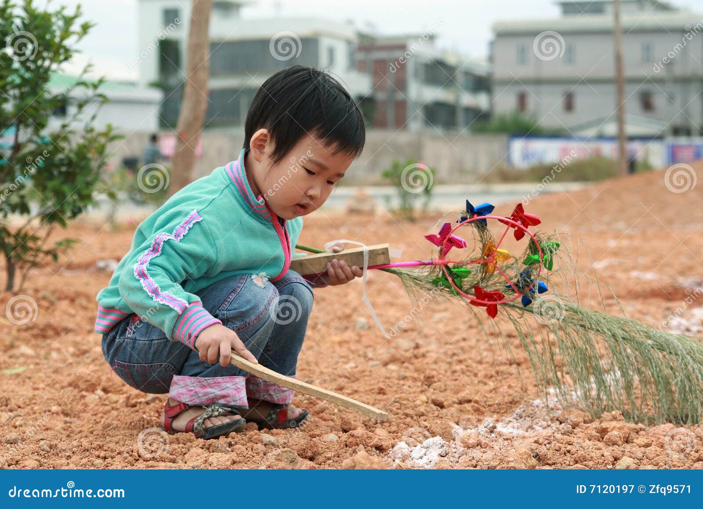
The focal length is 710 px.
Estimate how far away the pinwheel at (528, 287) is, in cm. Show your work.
Edges: (521, 303), (546, 284)
Real span ≈ 9.3 cm
Apparent span = sqrt((546 - 521)^2 + (303 - 284)^2) = 31 px
Depth = focal length * real span / apparent span = 710 * 9.3 / 31 = 213.0 cm
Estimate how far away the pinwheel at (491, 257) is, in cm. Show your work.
Edges: (505, 250), (487, 273)
Real span ≈ 8.7 cm
Apparent span = sqrt((505 - 487)^2 + (273 - 250)^2) = 29 px
Depth = focal length * real span / apparent span = 710 * 8.7 / 29 = 213.0 cm
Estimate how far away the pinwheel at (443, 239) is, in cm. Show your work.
Edges: (444, 223), (465, 248)
Real span ≈ 9.5 cm
Apparent span = sqrt((465 - 444)^2 + (248 - 223)^2) = 33 px
Depth = focal length * real span / apparent span = 710 * 9.5 / 33 = 204.4 cm
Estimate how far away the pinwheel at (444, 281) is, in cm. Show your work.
Edges: (465, 266), (450, 290)
Real span ≈ 8.5 cm
Apparent span = sqrt((465 - 450)^2 + (290 - 266)^2) = 28 px
Depth = focal length * real span / apparent span = 710 * 8.5 / 28 = 215.5 cm
